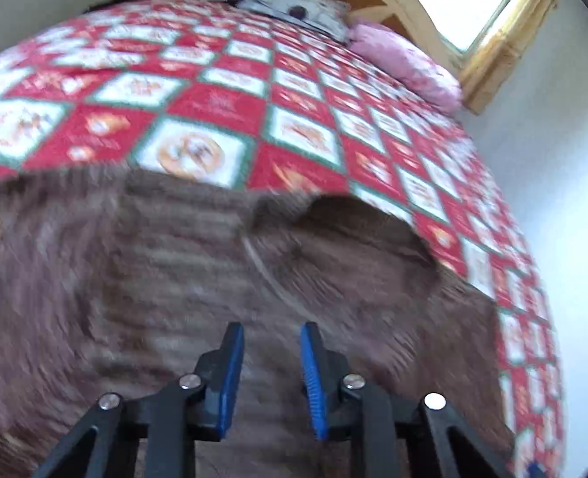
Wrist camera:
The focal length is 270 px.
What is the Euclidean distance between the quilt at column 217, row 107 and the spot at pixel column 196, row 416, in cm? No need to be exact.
approx 26 cm
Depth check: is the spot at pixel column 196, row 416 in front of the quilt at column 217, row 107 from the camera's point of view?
Yes.
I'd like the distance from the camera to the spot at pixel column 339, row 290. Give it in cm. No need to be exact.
Roughly 17 cm from the viewpoint.
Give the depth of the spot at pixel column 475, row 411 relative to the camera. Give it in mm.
The spot at pixel column 475, row 411 sits about 163 mm away.
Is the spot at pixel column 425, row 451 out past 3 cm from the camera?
Yes.
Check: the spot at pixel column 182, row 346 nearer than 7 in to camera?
Yes.
